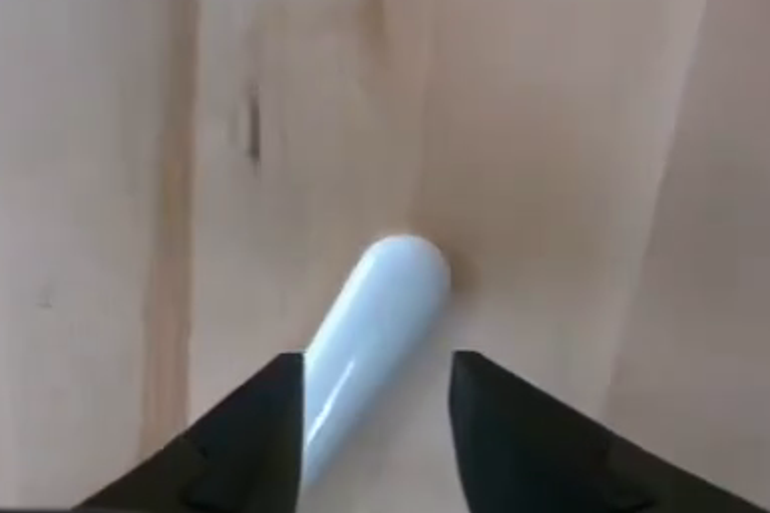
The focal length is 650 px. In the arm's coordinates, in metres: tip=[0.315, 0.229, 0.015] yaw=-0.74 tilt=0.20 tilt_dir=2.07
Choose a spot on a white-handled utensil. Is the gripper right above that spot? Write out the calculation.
White-handled utensil: pixel (364, 334)
Going straight down, the gripper lands at: (393, 357)
Offset right in the picture ≈ -0.005 m
Offset up in the picture ≈ 0.004 m
Picture right, in the arm's axes = (cos(yaw), sin(yaw)) = (cos(-0.74), sin(-0.74)) = (0.738, -0.674)
Picture up, in the arm's axes = (-sin(yaw), cos(yaw)) = (0.674, 0.738)
Move = offset right × picture right + offset up × picture up = -0.005 × (0.738, -0.674) + 0.004 × (0.674, 0.738) = (-0.001, 0.006) m
New position = tip + move = (0.315, 0.229) + (-0.001, 0.006) = (0.314, 0.235) m
Length of the move = √((-0.001)² + 0.006²) = 0.006 m
Lined up (within 0.02 m)? 0.006 < 0.02, so yes
